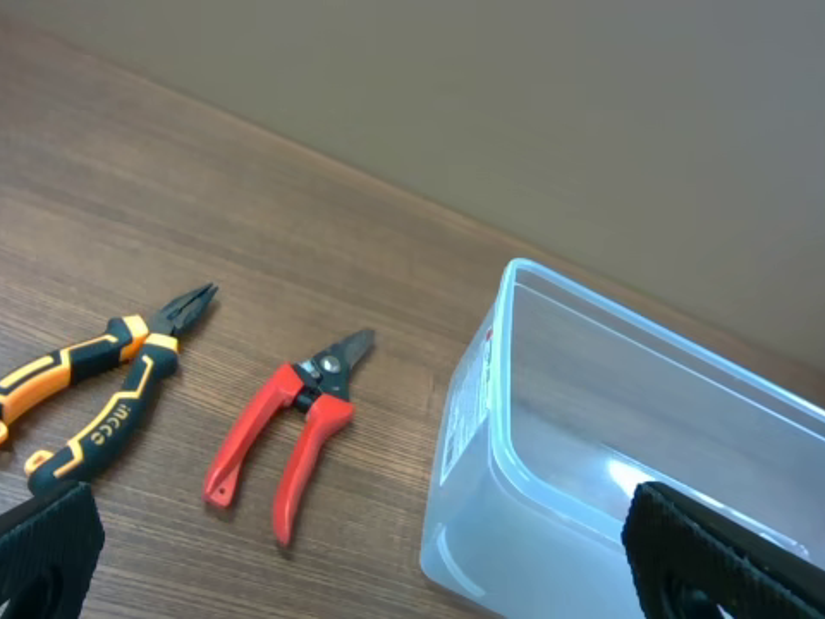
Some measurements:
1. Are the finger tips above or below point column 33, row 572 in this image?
Above
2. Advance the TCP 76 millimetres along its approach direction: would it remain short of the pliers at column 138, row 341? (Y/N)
Y
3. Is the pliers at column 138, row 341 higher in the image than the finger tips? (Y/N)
Y
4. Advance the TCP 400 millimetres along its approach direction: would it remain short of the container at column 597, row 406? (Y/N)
N
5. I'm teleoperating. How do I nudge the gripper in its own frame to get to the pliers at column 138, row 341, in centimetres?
Left: 11.9 centimetres; down: 6.9 centimetres; forward: 18.2 centimetres
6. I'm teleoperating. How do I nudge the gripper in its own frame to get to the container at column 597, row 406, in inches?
Right: 6.0 inches; down: 5.9 inches; forward: 9.3 inches
